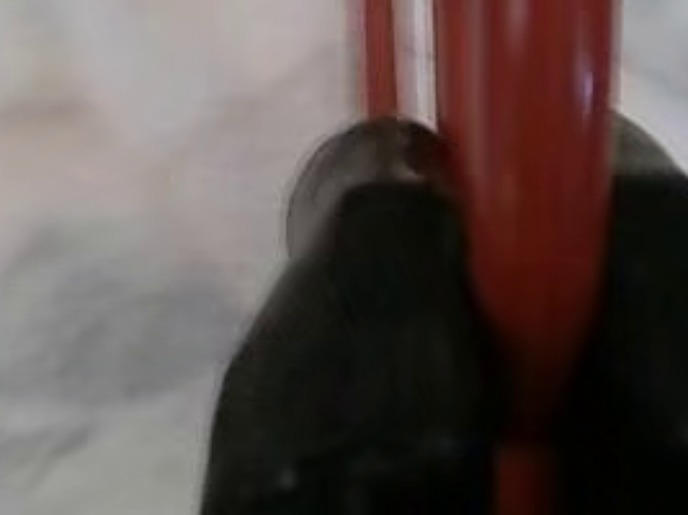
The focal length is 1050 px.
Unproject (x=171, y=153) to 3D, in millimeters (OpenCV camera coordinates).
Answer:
(-123, -75, 747)

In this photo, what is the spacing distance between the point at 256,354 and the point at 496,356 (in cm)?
1.4

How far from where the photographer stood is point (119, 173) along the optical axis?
2.460 ft

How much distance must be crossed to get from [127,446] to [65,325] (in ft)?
0.311

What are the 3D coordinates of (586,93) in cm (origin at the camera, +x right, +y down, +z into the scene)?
(1.4, -0.9, 6.0)

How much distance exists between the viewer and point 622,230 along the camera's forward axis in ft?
0.215

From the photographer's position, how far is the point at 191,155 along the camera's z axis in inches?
29.31

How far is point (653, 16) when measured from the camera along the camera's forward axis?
0.732 metres

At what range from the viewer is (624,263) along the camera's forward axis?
6.4 cm

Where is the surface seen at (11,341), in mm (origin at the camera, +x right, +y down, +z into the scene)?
(-231, 57, 736)

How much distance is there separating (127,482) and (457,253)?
67.9 centimetres

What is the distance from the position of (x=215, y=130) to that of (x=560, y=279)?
69.8cm

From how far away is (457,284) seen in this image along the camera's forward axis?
62 millimetres

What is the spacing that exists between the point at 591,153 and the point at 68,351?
2.305 feet

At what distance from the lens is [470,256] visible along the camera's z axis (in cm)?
6.4

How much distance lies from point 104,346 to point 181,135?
157 mm

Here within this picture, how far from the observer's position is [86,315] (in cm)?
73.2

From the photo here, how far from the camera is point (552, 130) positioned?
0.197 feet
